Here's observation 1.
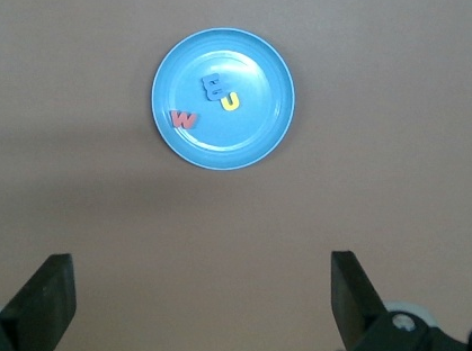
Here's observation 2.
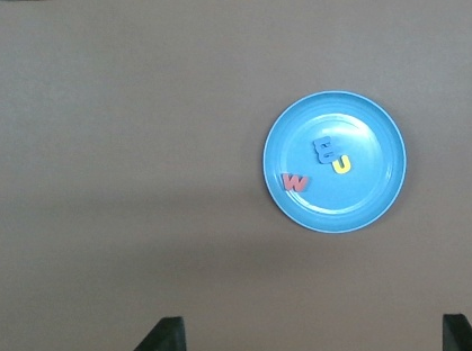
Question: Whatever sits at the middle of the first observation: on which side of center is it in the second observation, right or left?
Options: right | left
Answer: right

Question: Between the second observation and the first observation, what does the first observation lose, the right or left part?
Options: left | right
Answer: left

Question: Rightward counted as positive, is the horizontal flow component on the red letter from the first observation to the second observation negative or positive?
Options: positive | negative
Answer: positive

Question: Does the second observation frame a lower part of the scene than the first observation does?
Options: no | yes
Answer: no

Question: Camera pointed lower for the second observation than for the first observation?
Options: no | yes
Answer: no

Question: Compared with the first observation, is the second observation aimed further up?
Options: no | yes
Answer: yes

